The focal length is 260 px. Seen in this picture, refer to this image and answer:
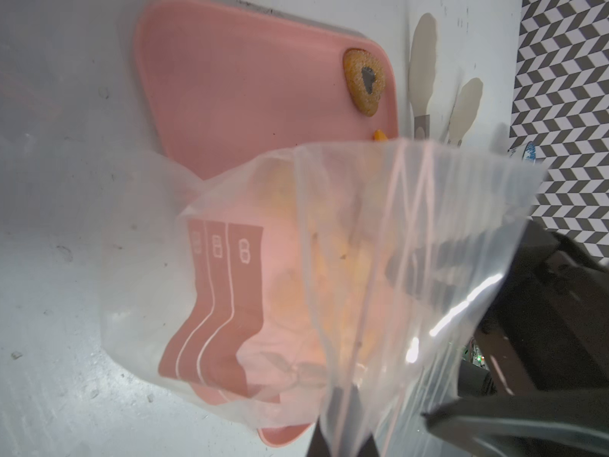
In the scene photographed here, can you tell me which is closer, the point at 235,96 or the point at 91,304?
the point at 91,304

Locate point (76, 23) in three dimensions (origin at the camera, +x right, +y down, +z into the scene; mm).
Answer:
(-110, -93, 140)

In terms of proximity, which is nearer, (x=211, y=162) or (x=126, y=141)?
(x=126, y=141)

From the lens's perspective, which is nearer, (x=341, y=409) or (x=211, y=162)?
(x=341, y=409)

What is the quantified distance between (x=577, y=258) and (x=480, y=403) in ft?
0.32

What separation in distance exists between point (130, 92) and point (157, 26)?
3.9cm

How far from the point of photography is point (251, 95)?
0.19 metres

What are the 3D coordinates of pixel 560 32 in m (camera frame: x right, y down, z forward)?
(0.551, -0.397, 0.522)

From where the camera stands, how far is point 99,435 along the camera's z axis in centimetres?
15.7

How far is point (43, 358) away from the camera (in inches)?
5.55

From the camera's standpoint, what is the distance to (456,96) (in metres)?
0.40

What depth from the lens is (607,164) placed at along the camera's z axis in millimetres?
496

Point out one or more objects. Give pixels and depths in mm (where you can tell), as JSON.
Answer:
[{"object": "clear resealable bag", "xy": [299, 277]}, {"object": "brown heart cookie", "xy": [363, 81], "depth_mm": 250}]

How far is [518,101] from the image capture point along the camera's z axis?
59.5 cm

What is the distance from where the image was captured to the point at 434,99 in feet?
1.18

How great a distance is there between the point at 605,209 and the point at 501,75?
36.0cm

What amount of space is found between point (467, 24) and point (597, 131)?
392 mm

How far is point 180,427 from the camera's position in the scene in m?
0.18
